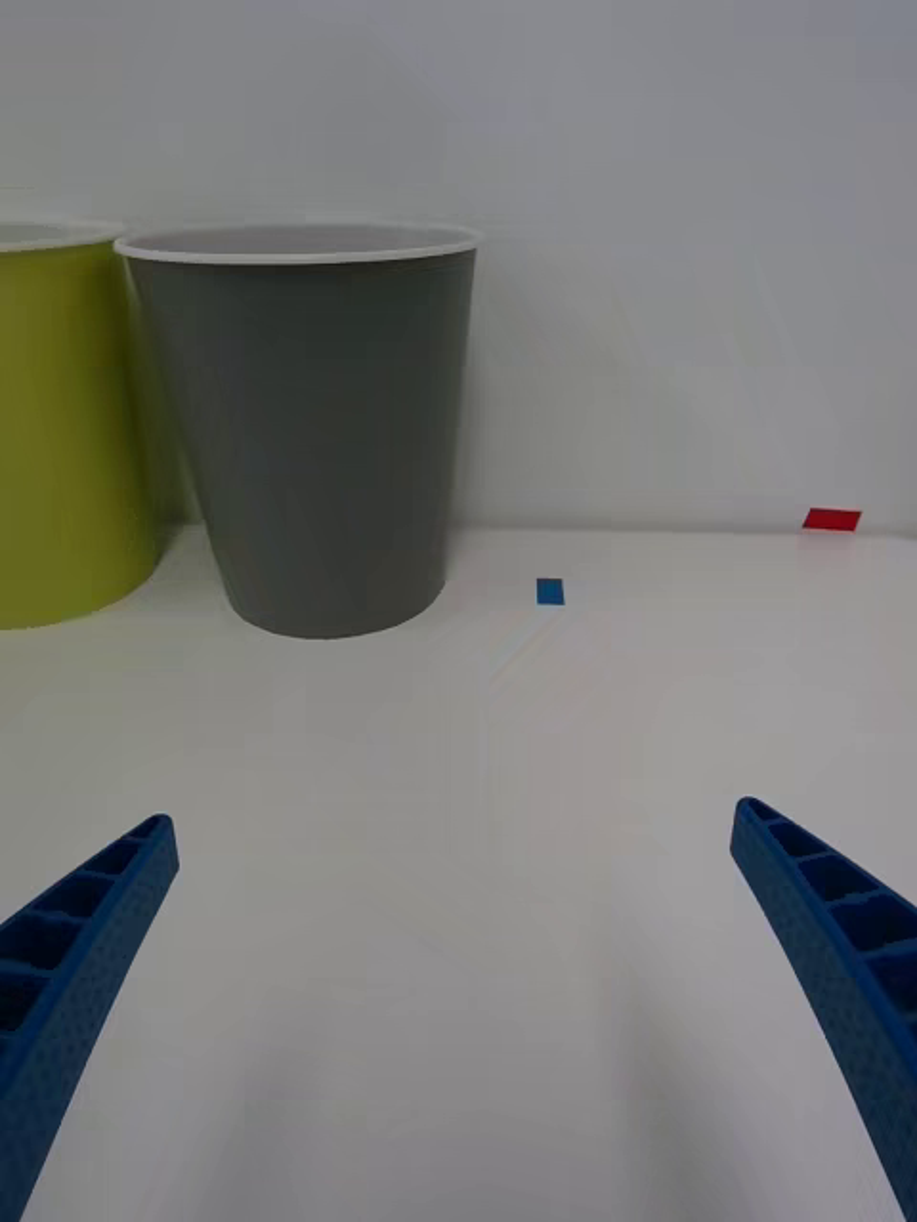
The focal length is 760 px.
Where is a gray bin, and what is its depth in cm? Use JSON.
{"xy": [316, 432], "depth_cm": 40.3}
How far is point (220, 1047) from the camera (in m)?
0.26
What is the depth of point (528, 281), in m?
0.54
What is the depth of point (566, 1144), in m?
0.24
